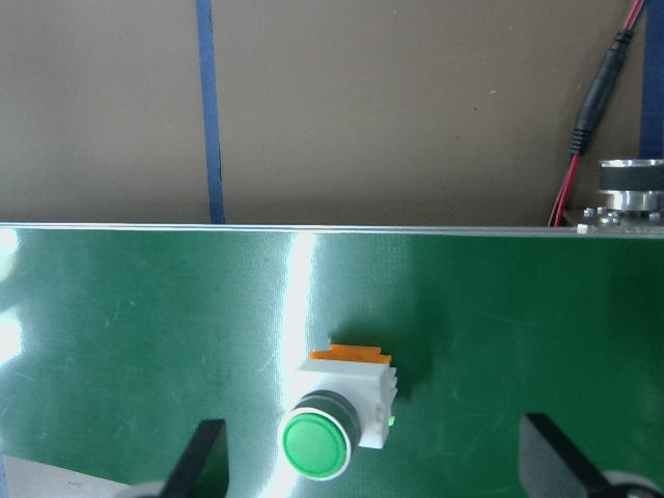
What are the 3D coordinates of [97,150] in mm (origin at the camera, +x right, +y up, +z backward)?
(-167, 68, -334)

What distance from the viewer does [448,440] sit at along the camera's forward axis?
218mm

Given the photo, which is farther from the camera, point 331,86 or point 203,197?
point 203,197

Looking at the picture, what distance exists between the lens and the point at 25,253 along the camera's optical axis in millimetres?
279

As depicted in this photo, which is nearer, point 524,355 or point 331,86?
point 524,355

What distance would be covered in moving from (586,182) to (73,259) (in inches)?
10.98

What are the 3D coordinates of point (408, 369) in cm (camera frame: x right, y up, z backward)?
(3.3, -5.6, -21.9)

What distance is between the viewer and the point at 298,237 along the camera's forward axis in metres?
0.226

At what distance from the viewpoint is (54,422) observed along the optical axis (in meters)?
0.293

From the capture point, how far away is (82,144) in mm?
337

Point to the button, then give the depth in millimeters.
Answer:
[337,416], 185 millimeters

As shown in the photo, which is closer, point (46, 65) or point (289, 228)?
point (289, 228)

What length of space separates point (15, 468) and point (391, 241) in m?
0.382

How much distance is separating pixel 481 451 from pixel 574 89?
17.9 centimetres

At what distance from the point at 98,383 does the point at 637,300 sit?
0.278 m

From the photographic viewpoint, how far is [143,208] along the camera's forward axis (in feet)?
1.082

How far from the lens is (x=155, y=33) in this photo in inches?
12.04

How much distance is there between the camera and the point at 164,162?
319 mm
